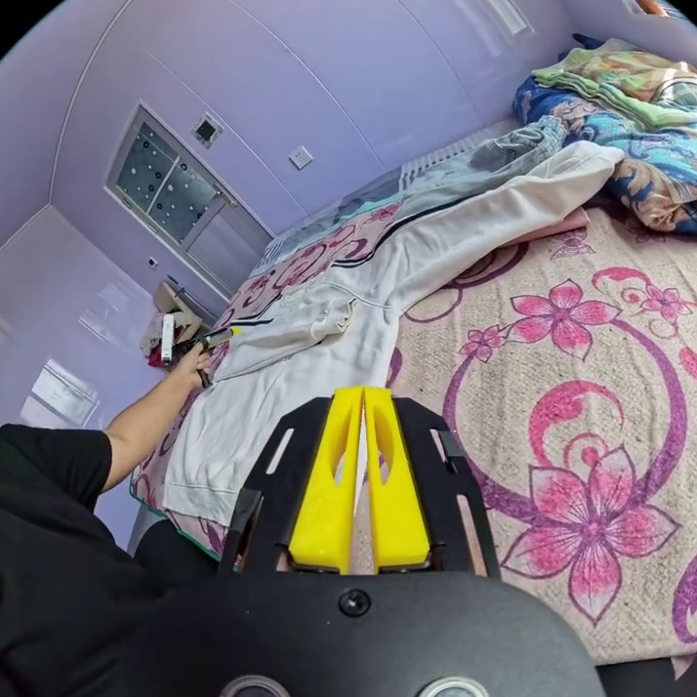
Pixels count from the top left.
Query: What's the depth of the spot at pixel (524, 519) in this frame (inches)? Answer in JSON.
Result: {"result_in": 6.4}
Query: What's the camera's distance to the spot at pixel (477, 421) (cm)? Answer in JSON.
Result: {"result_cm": 25.5}
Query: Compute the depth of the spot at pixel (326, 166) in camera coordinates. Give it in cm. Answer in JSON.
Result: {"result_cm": 143.7}
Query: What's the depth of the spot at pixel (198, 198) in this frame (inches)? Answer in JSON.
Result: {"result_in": 69.6}
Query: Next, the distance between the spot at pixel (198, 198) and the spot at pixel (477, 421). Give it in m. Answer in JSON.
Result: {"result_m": 2.309}
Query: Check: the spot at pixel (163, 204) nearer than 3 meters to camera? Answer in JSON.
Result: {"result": true}
